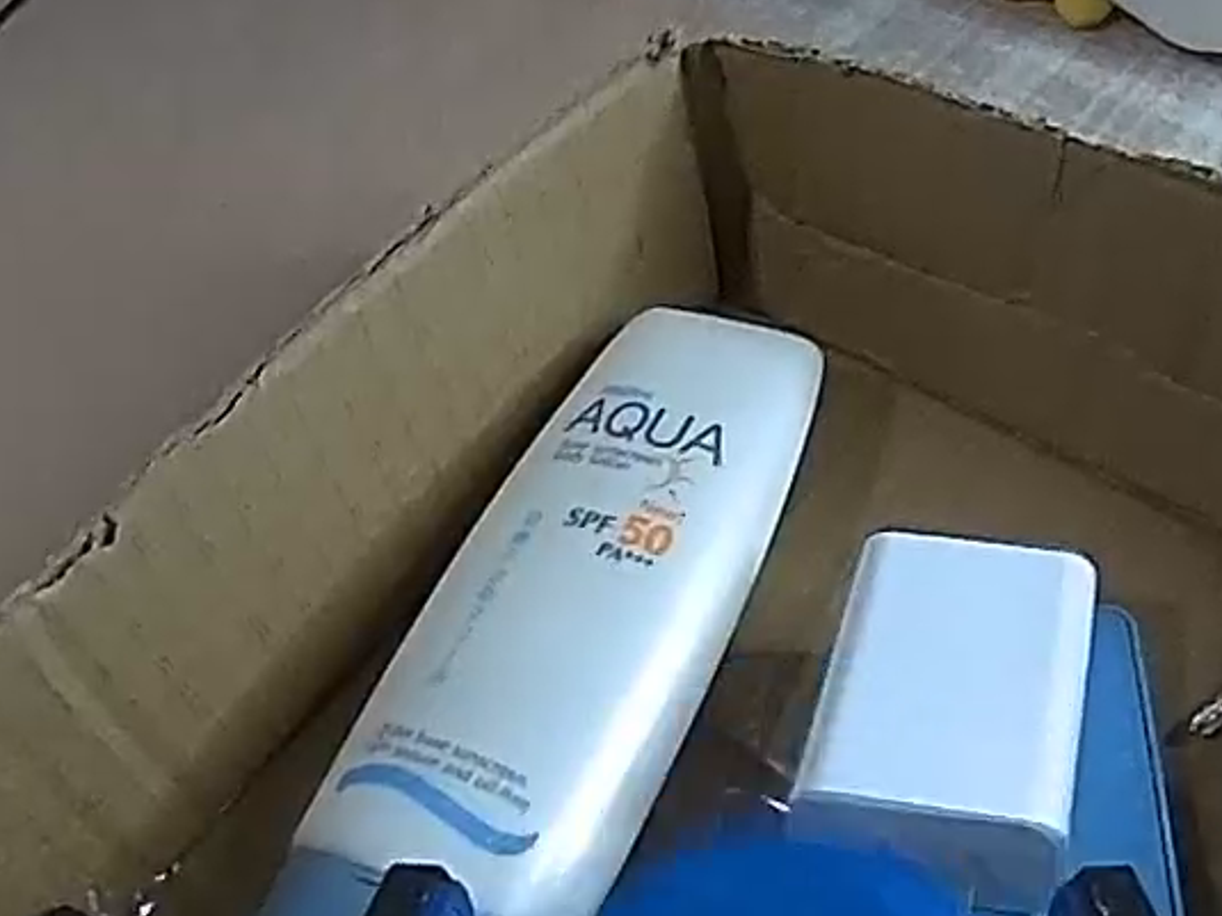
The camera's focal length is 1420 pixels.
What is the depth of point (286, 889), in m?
0.186
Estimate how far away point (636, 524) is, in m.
0.211
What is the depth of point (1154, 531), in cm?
23.7
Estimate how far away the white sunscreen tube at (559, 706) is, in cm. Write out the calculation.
Physical size ≈ 4.5 cm
Edge pixels: (411, 624), (670, 768)
Size in the image = √((670 - 411)² + (768 - 624)²) = 296 px
Depth = focal length × physical size / size in the image = 1420 × 4.5 / 296 = 21.6 cm
